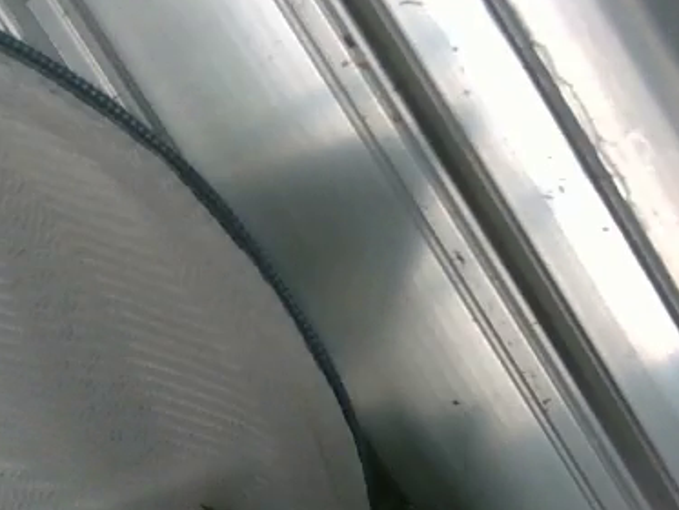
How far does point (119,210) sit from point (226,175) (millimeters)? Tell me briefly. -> roughly 15 mm
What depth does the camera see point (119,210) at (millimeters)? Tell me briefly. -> Around 89 mm.
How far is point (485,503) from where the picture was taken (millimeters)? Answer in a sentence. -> I'd say 92 mm.
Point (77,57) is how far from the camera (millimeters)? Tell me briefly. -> Approximately 87 mm.
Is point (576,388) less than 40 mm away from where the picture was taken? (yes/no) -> no
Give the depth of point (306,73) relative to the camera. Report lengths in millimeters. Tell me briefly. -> Estimated at 87 mm.
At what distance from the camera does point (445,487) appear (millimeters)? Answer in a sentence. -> It's 92 mm away.
